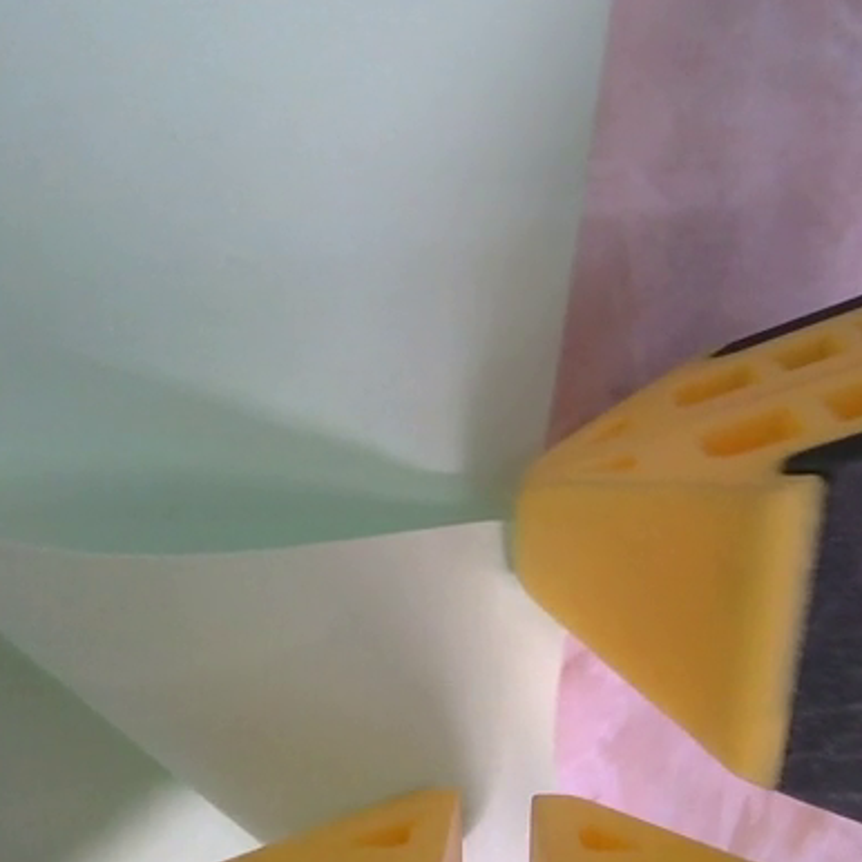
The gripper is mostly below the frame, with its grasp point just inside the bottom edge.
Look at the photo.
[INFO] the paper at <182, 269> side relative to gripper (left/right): left
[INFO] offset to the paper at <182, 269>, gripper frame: 1.2 inches to the left, 2.2 inches up, 0.6 inches forward
